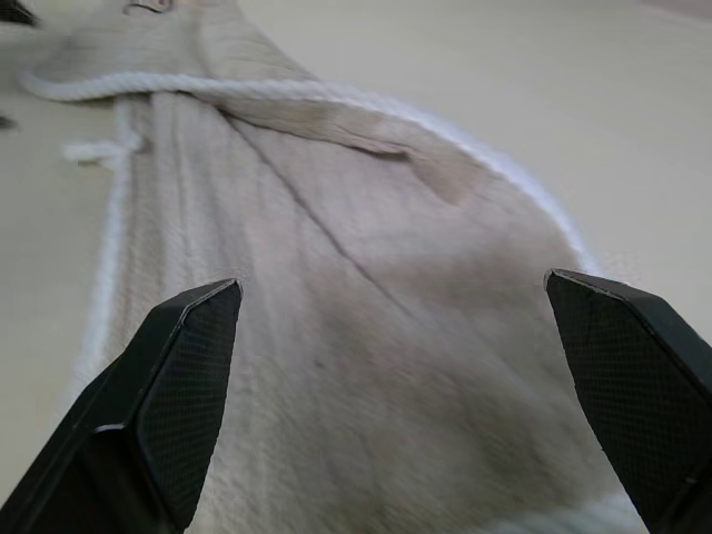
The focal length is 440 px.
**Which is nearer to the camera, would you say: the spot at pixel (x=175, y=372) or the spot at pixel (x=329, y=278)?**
The spot at pixel (x=175, y=372).

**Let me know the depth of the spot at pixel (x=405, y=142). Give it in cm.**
Approximately 21.4 centimeters.

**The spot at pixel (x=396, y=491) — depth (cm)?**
Approximately 11.8 centimeters.

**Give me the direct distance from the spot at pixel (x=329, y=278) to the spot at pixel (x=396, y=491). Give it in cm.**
Approximately 8.0 centimeters.

